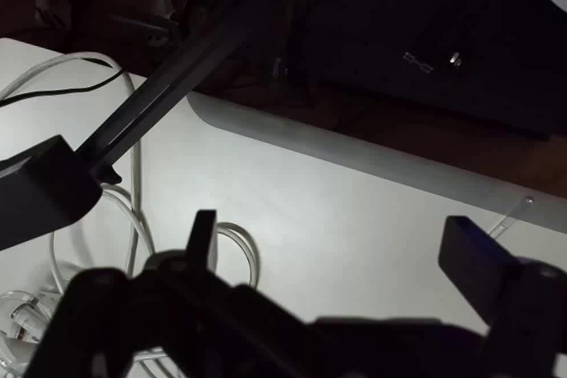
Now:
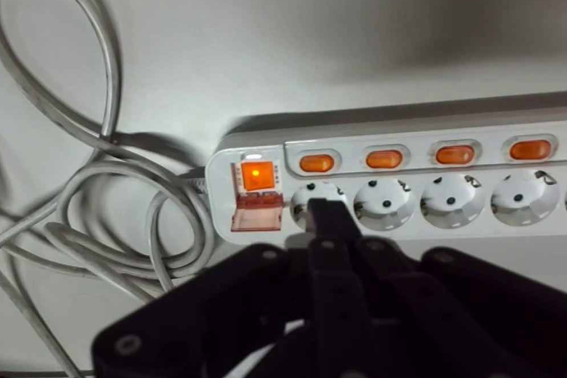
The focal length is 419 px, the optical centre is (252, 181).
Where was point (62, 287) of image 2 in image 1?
out of view
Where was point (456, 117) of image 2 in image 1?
out of view
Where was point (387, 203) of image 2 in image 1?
out of view
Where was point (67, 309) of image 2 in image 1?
out of view
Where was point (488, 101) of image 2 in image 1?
out of view
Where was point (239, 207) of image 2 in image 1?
out of view
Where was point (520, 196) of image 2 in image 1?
out of view
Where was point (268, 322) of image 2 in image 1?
on the gripper
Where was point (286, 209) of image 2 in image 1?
out of view
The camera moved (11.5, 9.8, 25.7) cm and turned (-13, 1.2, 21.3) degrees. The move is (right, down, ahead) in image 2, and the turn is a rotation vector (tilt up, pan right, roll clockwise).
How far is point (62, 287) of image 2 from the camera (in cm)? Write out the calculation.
In image 1: out of view, so can't triangulate
Estimated depth: about 39.5 cm
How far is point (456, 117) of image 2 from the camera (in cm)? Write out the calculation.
In image 1: out of view, so can't triangulate
Estimated depth: about 27.2 cm
